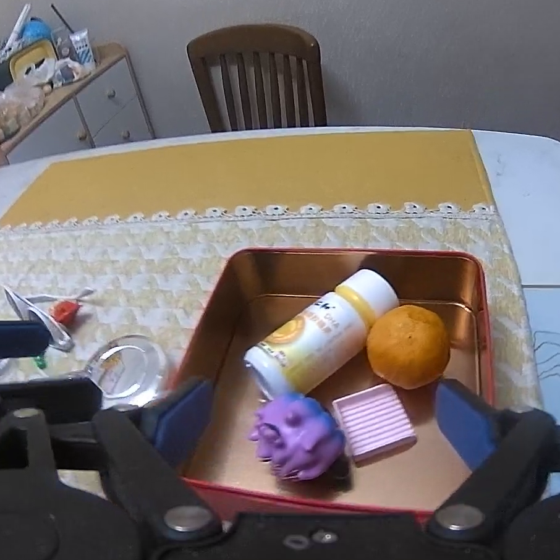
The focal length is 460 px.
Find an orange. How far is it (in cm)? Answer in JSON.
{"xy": [407, 348], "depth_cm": 26.9}
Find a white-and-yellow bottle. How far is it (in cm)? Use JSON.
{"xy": [321, 339], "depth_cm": 28.6}
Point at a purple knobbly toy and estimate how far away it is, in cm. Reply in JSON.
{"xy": [296, 435], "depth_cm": 23.5}
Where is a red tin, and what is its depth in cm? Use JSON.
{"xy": [484, 327], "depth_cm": 27.0}
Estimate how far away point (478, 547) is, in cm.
4.9
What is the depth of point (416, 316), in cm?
27.7
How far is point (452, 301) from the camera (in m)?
0.338
